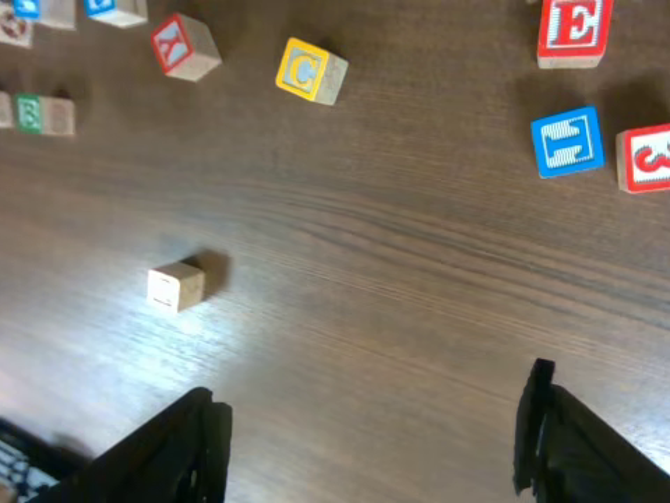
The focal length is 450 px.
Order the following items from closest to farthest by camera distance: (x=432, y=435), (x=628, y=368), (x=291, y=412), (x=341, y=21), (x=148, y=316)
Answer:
(x=628, y=368), (x=341, y=21), (x=432, y=435), (x=291, y=412), (x=148, y=316)

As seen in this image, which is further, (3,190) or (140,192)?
(3,190)

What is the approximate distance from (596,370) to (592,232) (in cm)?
8.5

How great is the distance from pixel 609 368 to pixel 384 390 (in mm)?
148

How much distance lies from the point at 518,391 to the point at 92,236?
15.34 inches

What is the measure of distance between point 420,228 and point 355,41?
128mm

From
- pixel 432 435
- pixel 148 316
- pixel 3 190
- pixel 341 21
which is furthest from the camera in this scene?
pixel 3 190

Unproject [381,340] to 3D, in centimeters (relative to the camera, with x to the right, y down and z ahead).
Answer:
(3.4, 6.3, 32.4)

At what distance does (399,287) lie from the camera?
12.23 inches

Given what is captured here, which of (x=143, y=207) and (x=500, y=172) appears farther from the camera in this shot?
(x=143, y=207)

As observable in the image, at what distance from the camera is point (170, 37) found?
1.025 feet

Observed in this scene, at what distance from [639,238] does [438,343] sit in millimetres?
136

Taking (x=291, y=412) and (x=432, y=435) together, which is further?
(x=291, y=412)

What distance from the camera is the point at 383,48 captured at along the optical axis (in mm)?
284

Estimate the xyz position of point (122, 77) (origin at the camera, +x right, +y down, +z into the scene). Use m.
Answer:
(-0.177, -0.144, 0.378)

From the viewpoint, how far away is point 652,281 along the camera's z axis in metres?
0.246

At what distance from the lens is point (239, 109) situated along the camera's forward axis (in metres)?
0.337

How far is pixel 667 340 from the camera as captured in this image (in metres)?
0.248

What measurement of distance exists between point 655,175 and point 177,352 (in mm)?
382

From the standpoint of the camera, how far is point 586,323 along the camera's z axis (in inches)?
10.42

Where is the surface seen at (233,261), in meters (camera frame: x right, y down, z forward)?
(-0.081, 0.008, 0.367)

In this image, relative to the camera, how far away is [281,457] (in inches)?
15.27

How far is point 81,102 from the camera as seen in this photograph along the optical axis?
403 millimetres
